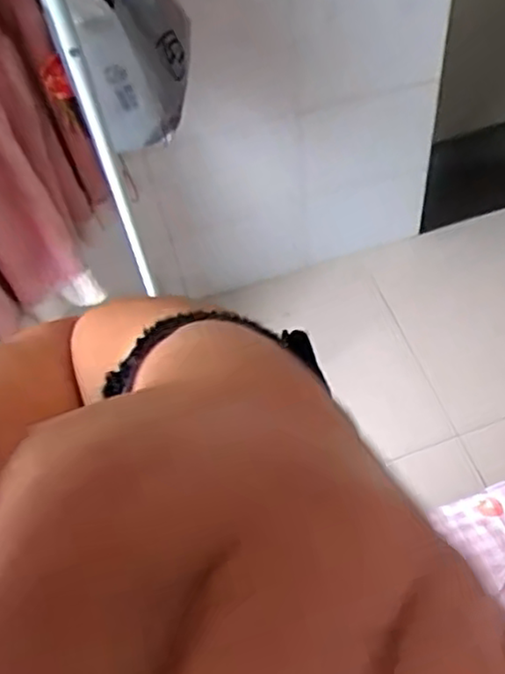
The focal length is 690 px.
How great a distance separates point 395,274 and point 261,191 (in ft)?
1.36

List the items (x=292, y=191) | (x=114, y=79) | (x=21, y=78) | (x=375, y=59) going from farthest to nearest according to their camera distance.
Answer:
(x=292, y=191) → (x=375, y=59) → (x=21, y=78) → (x=114, y=79)

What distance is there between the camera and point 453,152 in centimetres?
183.9

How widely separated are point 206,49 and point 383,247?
2.196ft

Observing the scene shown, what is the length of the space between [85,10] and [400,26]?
656 millimetres

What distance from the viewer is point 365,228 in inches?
65.92

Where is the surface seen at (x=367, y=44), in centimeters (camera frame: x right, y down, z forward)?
(22.7, -56.8, 133.5)

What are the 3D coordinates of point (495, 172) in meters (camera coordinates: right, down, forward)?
(0.642, -0.432, 1.757)

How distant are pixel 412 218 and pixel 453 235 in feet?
0.60

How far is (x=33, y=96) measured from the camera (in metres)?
1.09

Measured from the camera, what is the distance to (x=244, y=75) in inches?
54.40

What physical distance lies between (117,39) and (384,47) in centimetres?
64.1

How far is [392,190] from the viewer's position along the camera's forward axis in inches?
62.74

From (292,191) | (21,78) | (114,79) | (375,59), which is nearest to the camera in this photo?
(114,79)

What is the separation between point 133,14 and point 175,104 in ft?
0.50

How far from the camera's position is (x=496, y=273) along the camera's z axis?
1.72 meters

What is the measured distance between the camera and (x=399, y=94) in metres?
1.42

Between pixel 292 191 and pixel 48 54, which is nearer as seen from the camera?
pixel 48 54

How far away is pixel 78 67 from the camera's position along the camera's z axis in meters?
0.83

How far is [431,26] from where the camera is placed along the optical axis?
4.254ft

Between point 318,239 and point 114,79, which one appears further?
point 318,239

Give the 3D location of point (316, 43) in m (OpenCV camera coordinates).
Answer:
(0.127, -0.559, 1.323)

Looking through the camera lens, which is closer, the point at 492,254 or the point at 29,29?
the point at 29,29
